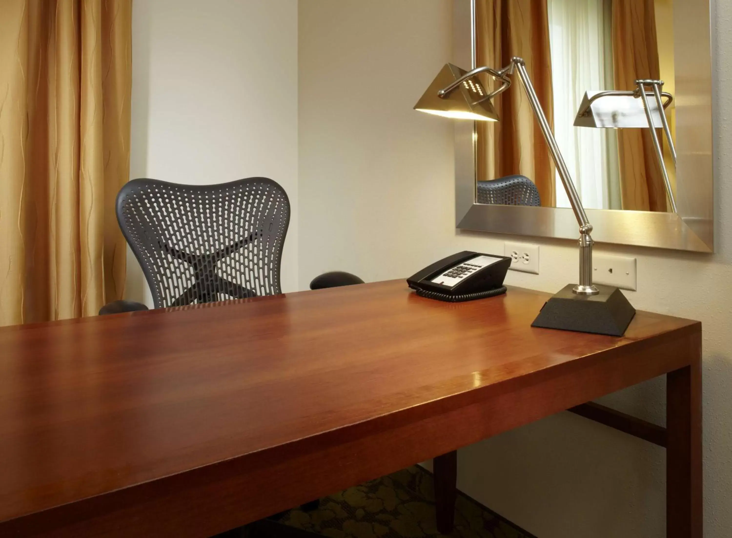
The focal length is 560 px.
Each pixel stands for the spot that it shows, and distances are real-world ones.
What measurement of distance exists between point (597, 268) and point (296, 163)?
1782 millimetres

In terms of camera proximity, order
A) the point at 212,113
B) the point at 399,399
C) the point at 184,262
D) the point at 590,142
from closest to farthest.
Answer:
the point at 399,399 < the point at 590,142 < the point at 184,262 < the point at 212,113

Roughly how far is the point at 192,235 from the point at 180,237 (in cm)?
4

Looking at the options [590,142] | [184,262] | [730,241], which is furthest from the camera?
[184,262]

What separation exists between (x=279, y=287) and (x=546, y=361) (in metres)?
1.11

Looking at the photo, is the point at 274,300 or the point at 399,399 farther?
the point at 274,300

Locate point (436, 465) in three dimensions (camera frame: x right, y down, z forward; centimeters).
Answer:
(21, 60, 171)

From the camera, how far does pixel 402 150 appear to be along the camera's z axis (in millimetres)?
2061

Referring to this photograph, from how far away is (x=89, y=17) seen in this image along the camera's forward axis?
2.07 meters

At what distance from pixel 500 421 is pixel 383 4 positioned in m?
1.82

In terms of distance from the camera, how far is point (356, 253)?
2.36 meters

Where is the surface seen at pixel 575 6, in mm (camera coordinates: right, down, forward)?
(520, -651, 1396)

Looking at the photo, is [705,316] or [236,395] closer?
[236,395]

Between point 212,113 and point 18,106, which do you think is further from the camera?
point 212,113

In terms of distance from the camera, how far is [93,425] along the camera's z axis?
2.07 feet

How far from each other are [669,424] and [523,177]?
0.74 m

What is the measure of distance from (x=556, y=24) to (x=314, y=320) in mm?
996

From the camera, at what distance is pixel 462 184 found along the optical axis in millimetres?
1738

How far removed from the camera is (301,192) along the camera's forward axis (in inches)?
110

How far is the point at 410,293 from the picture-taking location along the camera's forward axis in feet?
4.78

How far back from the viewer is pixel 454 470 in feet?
5.56

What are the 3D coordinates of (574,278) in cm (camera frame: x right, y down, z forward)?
(53, 2, 144)

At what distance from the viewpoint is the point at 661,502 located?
1.28 meters
